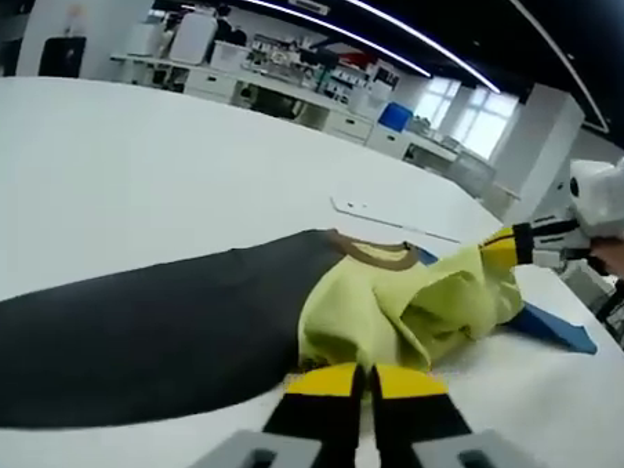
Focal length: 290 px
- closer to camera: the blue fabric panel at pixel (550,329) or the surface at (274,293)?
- The surface at (274,293)
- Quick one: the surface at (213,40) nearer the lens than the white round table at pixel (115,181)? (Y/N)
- N
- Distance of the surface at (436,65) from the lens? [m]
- 5.645 metres
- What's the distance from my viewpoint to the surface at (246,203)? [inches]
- 15.0 inches
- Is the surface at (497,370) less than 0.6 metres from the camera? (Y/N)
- Y
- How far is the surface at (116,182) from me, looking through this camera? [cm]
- 30.9 centimetres
